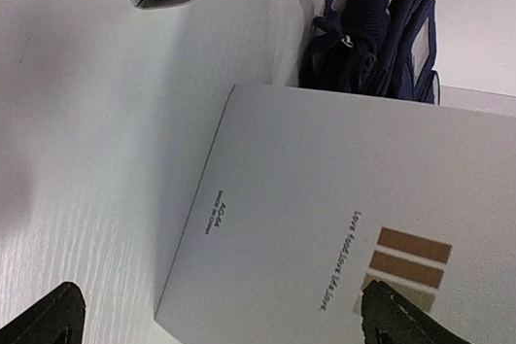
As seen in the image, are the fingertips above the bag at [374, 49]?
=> no
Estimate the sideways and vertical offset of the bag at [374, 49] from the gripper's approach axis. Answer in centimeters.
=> right by 12.5cm, then up by 4.3cm
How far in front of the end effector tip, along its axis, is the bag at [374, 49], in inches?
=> approx. 7.9in
